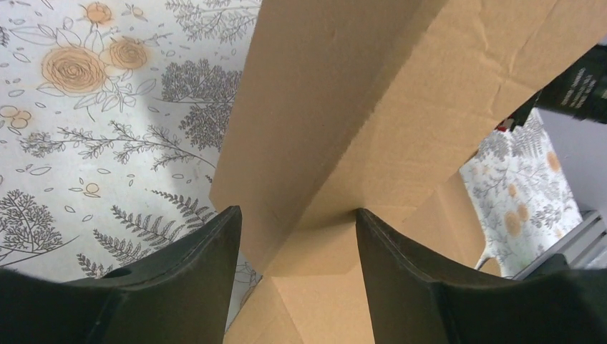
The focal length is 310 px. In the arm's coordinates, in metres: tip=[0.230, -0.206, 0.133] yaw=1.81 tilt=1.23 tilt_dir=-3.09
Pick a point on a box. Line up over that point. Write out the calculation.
Box: at (382, 82)
Going straight down, the gripper lands at: (300, 214)
Gap right in the image ≈ -0.008 m, after correcting for the viewing angle (in raw pixels, the point is right of the landing spot)
Gap up in the image ≈ 0.029 m
Image right, in the arm's axes = (cos(yaw), sin(yaw)) = (cos(1.81), sin(1.81)) = (-0.237, 0.972)
Image up, in the arm's axes = (-sin(yaw), cos(yaw)) = (-0.972, -0.237)
Move = gap right * image right + gap up * image up = -0.008 * (-0.237, 0.972) + 0.029 * (-0.972, -0.237) = (-0.026, -0.015) m
Goal = tip + move = (0.230, -0.206) + (-0.026, -0.015) = (0.204, -0.221) m
Distance to move = sqrt((-0.026)^2 + (-0.015)^2) = 0.030 m
Lined up before moving (within 0.02 m)? 0.030 >= 0.02, so no
